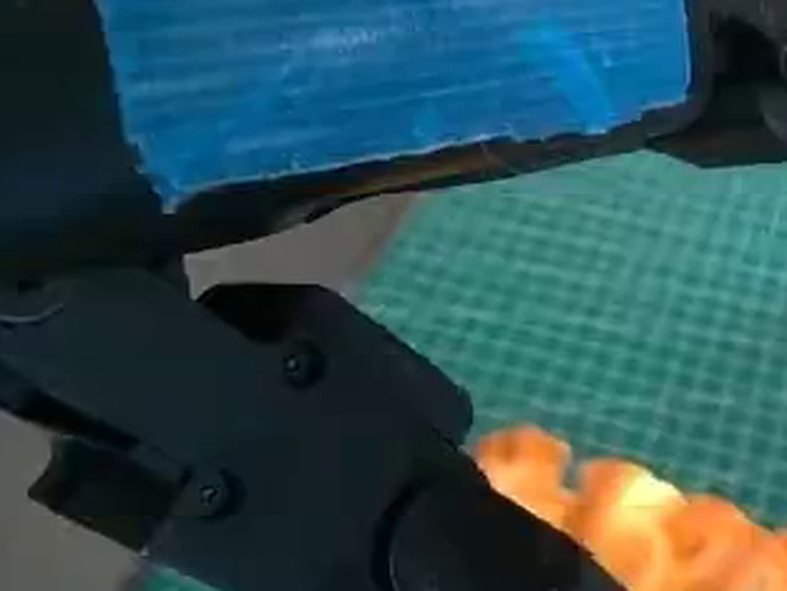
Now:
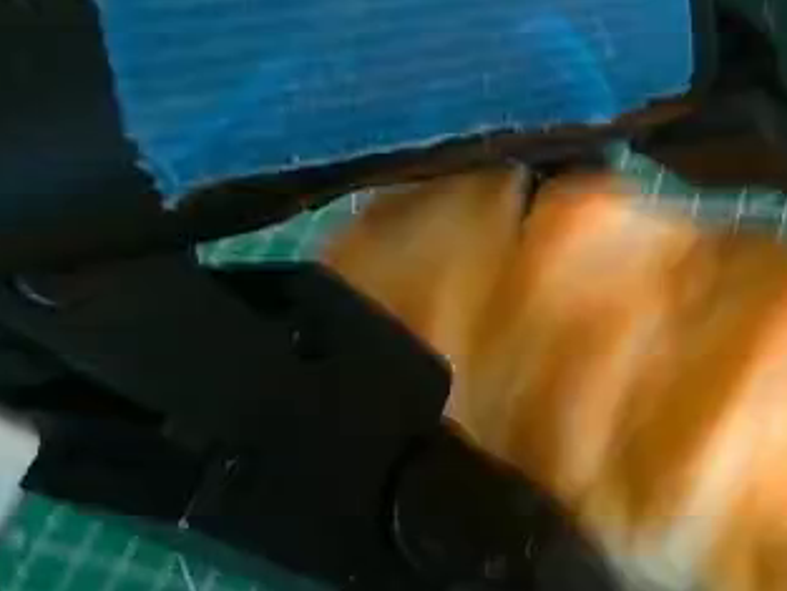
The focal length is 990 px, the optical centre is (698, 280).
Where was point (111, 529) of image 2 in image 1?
out of view
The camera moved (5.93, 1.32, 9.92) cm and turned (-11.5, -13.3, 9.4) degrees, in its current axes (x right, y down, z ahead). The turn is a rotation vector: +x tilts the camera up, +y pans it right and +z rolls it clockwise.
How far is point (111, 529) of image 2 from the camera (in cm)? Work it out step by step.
In image 1: out of view, so can't triangulate
Estimated depth ≈ 19.2 cm
